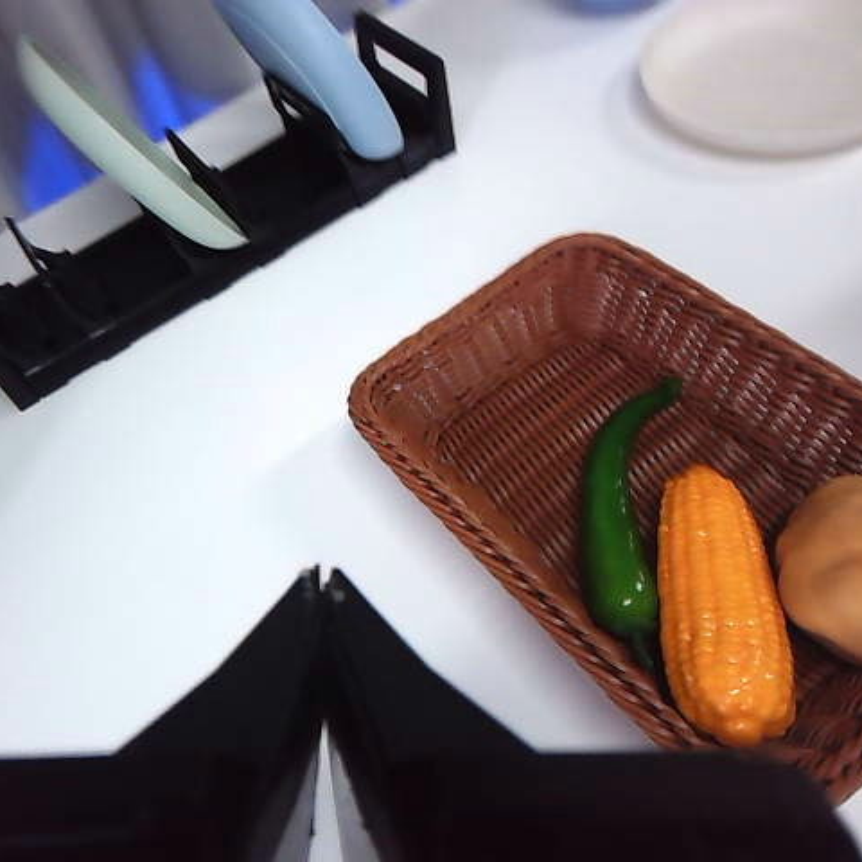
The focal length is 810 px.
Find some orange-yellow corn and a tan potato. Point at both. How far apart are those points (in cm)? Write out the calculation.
Orange-yellow corn: at (717, 600), depth: about 35.1 cm
Tan potato: at (834, 568), depth: about 33.4 cm
Gap across the image: about 4.3 cm
Depth gap = 35.1 - 33.4 = 1.7 cm
Total distance = sqrt(gap across the image^2 + depth gap^2) = sqrt(4.3^2 + 1.7^2) = 4.6 cm
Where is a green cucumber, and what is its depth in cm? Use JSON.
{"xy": [615, 519], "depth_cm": 40.6}
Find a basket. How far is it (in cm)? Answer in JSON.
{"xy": [633, 378], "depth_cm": 48.9}
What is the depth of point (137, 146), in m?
0.513
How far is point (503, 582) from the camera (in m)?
0.379
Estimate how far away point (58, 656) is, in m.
0.489
